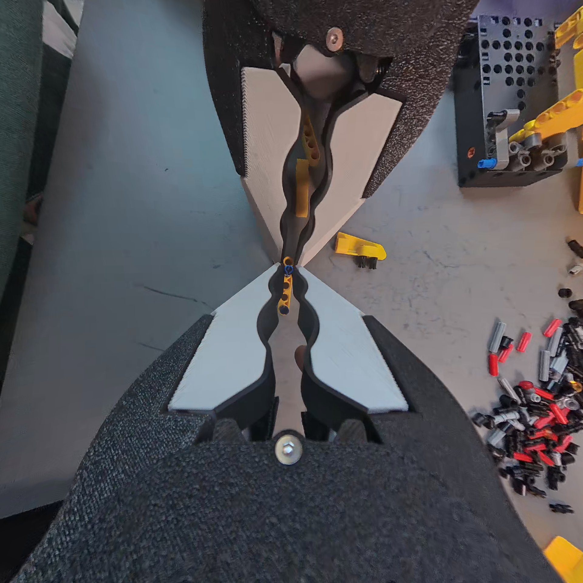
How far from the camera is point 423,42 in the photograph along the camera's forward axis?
0.273ft

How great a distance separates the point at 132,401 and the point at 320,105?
20.6 cm

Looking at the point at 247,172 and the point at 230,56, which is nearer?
the point at 230,56

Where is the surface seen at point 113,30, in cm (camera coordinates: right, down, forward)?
(-11.8, -17.2, 16.2)

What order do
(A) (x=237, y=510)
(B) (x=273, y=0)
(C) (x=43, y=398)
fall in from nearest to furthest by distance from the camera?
(A) (x=237, y=510), (B) (x=273, y=0), (C) (x=43, y=398)

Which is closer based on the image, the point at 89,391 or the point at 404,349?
the point at 404,349

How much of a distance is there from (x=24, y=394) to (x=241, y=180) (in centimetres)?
19.2

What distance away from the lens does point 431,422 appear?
0.199 feet

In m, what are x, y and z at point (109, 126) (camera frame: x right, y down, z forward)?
(-0.120, -0.109, 0.161)

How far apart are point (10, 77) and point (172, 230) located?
101 millimetres

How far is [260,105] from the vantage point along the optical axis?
10.1 cm

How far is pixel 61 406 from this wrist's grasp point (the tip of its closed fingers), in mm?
173

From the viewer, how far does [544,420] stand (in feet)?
0.607

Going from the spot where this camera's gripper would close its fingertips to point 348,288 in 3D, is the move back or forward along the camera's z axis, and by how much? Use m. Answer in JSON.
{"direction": "forward", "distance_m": 0.025}

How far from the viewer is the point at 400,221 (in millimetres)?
182

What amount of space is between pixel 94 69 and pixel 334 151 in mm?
177

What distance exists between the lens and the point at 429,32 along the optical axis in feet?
0.268

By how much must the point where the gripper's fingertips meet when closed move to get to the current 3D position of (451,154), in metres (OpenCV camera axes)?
(0.122, -0.090, 0.033)

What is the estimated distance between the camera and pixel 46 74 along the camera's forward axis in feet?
0.509

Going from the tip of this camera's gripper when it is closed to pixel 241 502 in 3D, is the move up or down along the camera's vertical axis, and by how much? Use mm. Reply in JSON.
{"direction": "down", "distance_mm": 52}

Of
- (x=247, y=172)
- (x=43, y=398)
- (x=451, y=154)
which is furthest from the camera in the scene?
(x=451, y=154)

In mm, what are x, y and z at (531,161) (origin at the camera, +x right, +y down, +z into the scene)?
(161, -87, 164)

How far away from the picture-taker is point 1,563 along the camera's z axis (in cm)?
13.6

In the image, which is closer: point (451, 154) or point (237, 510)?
point (237, 510)

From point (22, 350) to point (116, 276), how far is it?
0.073 m

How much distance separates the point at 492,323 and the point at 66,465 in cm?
31.4

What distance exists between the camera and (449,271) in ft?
0.609
